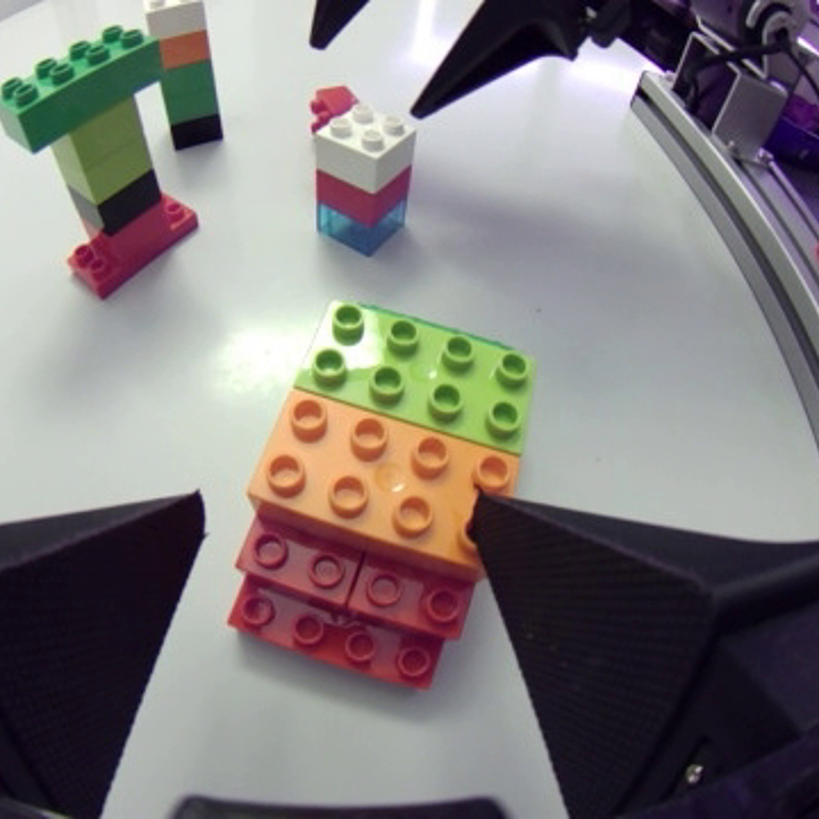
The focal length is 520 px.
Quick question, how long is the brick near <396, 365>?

6 cm

